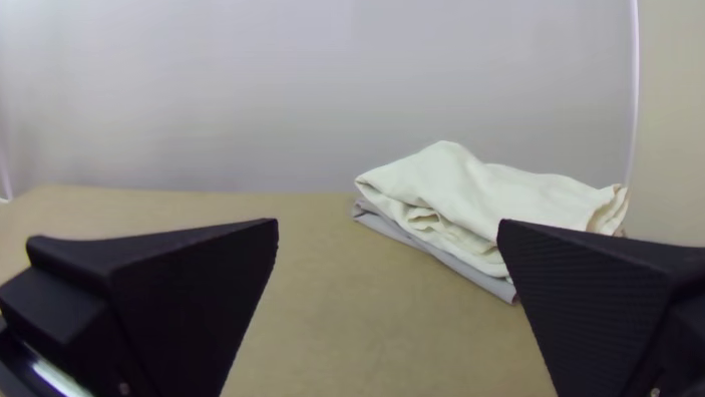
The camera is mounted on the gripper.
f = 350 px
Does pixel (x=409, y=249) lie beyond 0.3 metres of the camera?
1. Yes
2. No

1. Yes

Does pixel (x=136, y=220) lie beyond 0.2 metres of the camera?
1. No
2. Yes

2. Yes

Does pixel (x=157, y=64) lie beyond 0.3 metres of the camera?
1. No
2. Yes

2. Yes

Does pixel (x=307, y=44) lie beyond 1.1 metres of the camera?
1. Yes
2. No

2. No

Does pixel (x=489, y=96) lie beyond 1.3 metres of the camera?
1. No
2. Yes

1. No

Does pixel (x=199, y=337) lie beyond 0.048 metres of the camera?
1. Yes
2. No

1. Yes

